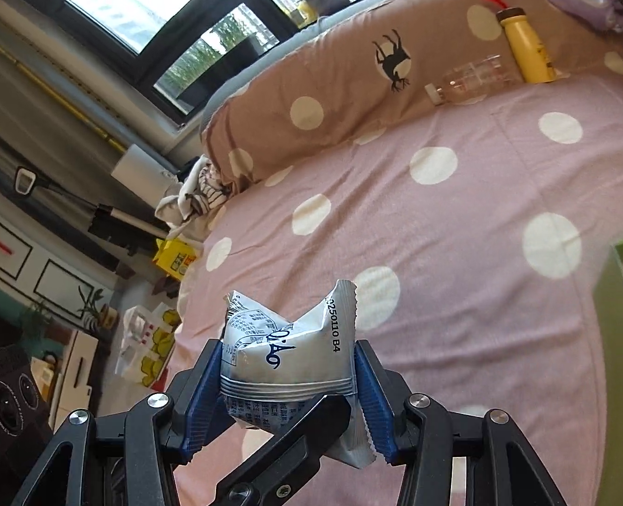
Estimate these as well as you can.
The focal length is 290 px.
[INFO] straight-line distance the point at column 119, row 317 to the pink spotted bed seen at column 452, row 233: 2.327 m
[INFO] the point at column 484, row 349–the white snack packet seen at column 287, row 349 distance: 0.190 m
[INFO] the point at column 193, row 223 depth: 0.661 m
